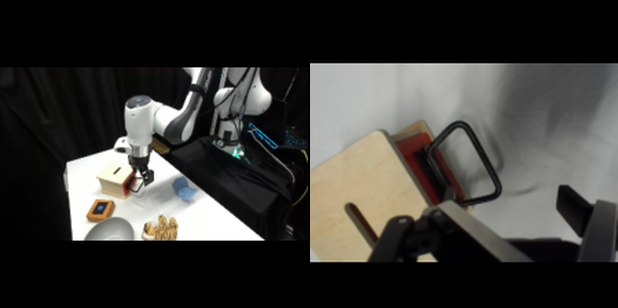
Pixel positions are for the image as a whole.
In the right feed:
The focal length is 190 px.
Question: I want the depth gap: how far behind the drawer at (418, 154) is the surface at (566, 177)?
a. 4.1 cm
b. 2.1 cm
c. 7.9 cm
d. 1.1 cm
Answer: a

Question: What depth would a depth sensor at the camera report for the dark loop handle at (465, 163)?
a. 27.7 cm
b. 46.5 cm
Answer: a

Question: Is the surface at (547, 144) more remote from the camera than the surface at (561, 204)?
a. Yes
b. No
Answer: a

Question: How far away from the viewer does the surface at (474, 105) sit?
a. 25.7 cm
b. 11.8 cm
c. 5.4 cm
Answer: a

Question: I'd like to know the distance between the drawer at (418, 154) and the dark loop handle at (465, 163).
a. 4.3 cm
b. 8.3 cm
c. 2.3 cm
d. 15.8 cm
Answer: b

